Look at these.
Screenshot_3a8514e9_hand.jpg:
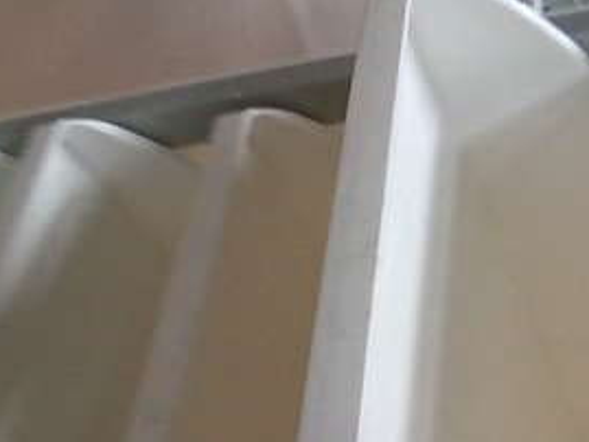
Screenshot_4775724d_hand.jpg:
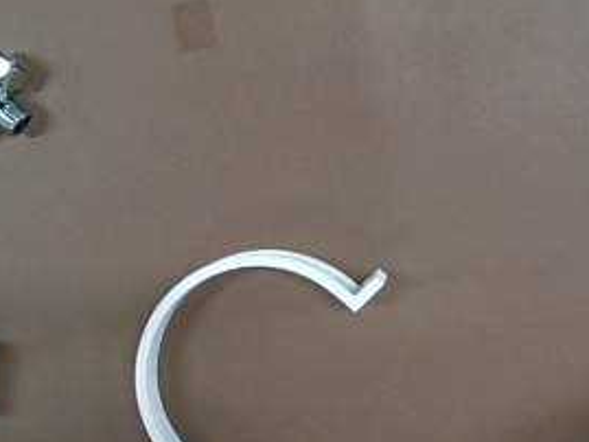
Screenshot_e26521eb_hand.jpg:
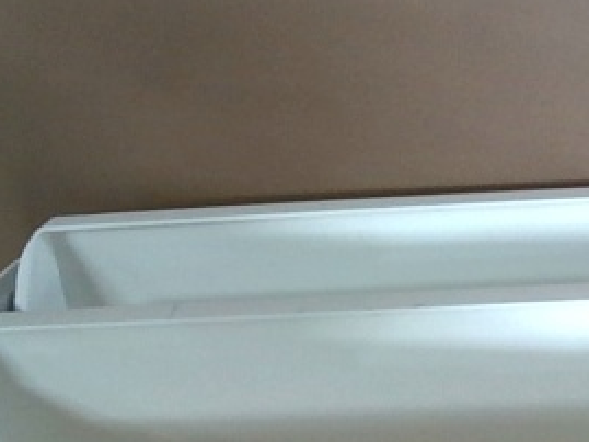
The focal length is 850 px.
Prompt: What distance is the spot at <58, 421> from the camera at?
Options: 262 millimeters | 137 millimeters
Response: 262 millimeters

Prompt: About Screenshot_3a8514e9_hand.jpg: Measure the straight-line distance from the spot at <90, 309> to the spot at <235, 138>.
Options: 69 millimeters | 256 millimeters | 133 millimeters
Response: 69 millimeters

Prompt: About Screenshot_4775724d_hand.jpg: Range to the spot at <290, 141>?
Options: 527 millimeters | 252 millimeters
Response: 527 millimeters

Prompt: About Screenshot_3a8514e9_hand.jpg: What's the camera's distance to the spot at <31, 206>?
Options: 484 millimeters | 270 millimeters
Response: 270 millimeters

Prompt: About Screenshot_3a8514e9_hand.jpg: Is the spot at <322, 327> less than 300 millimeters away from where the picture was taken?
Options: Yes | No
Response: Yes

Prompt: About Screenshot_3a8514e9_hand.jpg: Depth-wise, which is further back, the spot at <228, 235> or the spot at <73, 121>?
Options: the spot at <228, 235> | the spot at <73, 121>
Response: the spot at <73, 121>

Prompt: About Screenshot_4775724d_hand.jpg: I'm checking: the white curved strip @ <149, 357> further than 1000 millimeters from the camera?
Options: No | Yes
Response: No

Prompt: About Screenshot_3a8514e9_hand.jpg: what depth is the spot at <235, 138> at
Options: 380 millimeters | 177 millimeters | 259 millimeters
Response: 259 millimeters

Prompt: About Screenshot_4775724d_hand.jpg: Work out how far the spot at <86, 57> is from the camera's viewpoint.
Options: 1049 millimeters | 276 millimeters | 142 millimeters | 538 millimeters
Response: 538 millimeters

